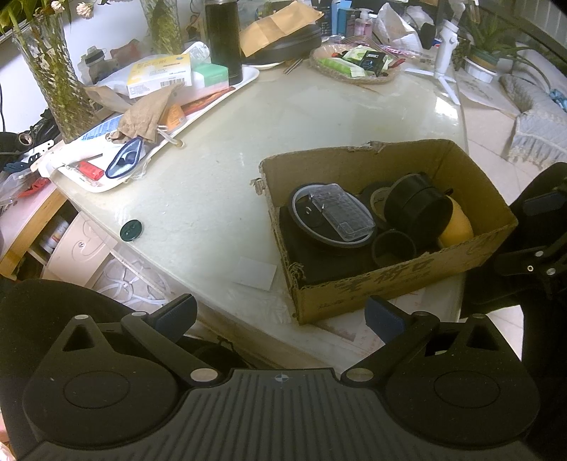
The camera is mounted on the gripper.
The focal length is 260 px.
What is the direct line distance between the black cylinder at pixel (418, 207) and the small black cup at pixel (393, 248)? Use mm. 40 mm
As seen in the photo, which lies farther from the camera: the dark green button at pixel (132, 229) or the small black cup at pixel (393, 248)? The dark green button
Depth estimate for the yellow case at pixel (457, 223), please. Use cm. 21.3 cm
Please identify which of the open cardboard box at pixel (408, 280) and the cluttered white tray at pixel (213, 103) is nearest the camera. The open cardboard box
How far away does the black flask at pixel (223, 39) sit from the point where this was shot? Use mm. 398 mm
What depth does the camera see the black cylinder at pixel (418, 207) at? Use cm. 19.2 cm
